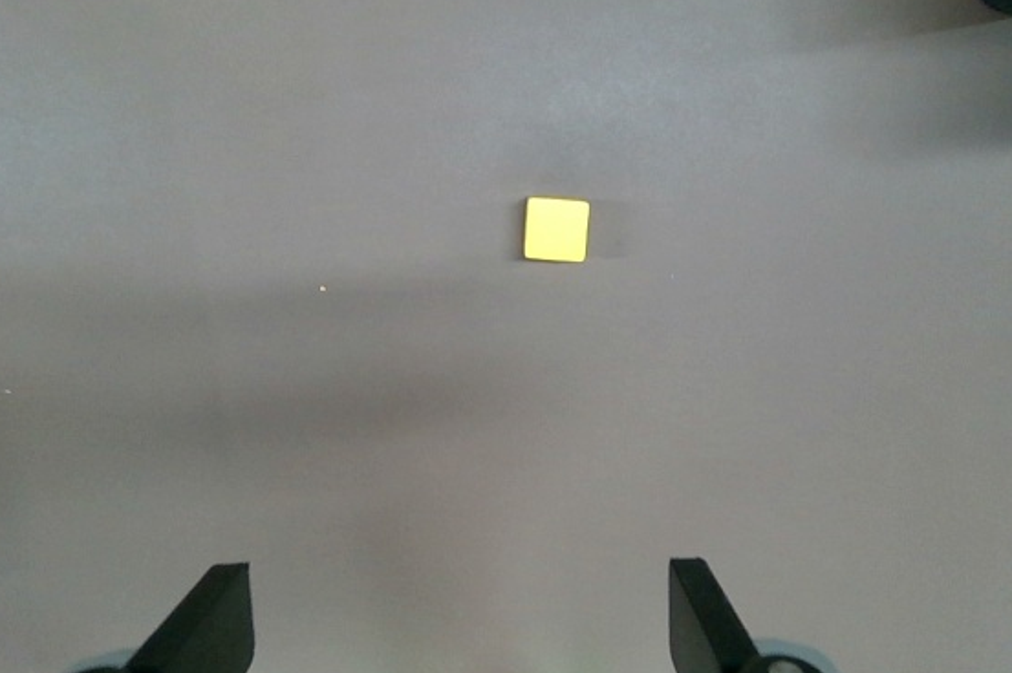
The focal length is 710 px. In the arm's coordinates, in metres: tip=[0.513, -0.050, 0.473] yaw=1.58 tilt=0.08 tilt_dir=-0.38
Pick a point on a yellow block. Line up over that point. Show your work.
Yellow block: pixel (559, 222)
Going straight down, the gripper lands at: (505, 282)
Gap right in the picture ~ 0.045 m
Gap up in the picture ~ 0.056 m
Picture right, in the arm's axes = (cos(yaw), sin(yaw)) = (cos(1.58), sin(1.58)) = (-0.009, 1.000)
Picture up, in the arm's axes = (-sin(yaw), cos(yaw)) = (-1.000, -0.009)
Move = gap right * picture right + gap up * picture up = 0.045 * (-0.009, 1.000) + 0.056 * (-1.000, -0.009) = (-0.056, 0.044) m
New position = tip + move = (0.513, -0.050) + (-0.056, 0.044) = (0.457, -0.006) m
Length of the move = sqrt((-0.056)**2 + 0.044**2) = 0.071 m
Lined up before moving (within 0.02 m)? 0.071 >= 0.02, so no
